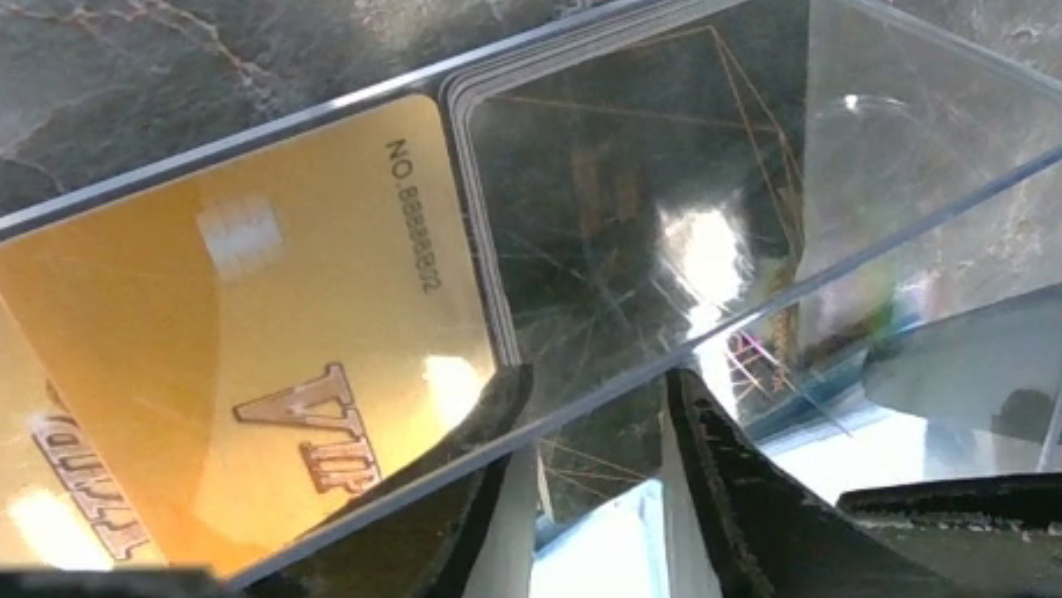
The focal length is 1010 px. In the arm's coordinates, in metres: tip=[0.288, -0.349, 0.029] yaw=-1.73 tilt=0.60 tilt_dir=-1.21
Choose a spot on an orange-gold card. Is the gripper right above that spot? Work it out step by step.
Orange-gold card: pixel (251, 318)
Spot straight below the gripper: (570, 358)
Gap right in the picture ~ -0.043 m
Gap up in the picture ~ 0.022 m
Picture right, in the arm's axes = (cos(yaw), sin(yaw)) = (cos(-1.73), sin(-1.73)) = (-0.159, -0.987)
Picture up, in the arm's axes = (-sin(yaw), cos(yaw)) = (0.987, -0.159)
Move = gap right * picture right + gap up * picture up = -0.043 * (-0.159, -0.987) + 0.022 * (0.987, -0.159) = (0.029, 0.039) m
New position = tip + move = (0.288, -0.349) + (0.029, 0.039) = (0.317, -0.310) m
Length of the move = sqrt(0.029**2 + 0.039**2) = 0.049 m
Lined up (within 0.02 m)? 0.049 >= 0.02, so no
